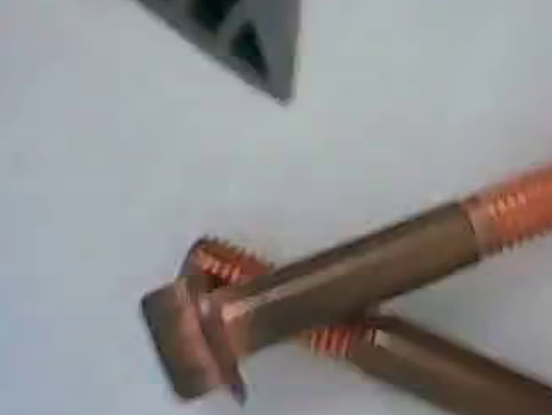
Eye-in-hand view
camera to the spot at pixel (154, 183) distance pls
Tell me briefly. Looks like 26.6 centimetres.
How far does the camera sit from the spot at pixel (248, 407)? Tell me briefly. Roughly 26.2 centimetres.
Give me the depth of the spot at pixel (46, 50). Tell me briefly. Maybe 27.0 centimetres.
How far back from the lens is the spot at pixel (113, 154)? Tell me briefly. Somewhere near 26.8 centimetres.
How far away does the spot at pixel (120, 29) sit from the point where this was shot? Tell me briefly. 26.9 centimetres, roughly.
